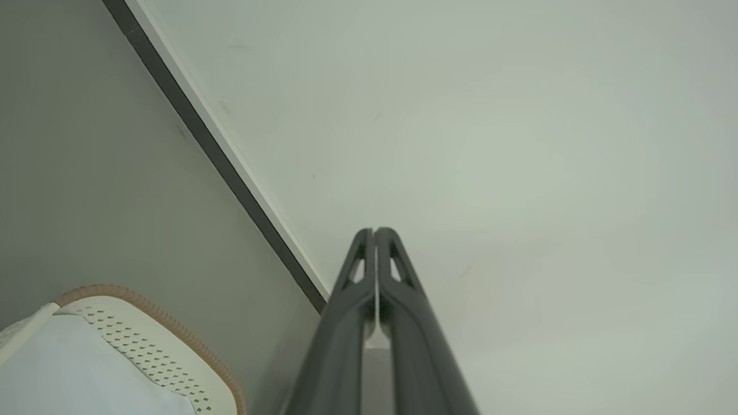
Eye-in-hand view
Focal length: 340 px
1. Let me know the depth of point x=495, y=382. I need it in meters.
1.038 meters.
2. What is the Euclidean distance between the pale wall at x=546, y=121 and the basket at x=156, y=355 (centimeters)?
71.2 centimeters.
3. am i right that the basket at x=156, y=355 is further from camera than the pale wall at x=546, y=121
Nope.
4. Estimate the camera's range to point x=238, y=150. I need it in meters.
0.710 meters.
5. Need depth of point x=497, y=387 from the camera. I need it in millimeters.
1052 millimeters.
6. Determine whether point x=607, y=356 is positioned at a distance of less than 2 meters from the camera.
Yep.
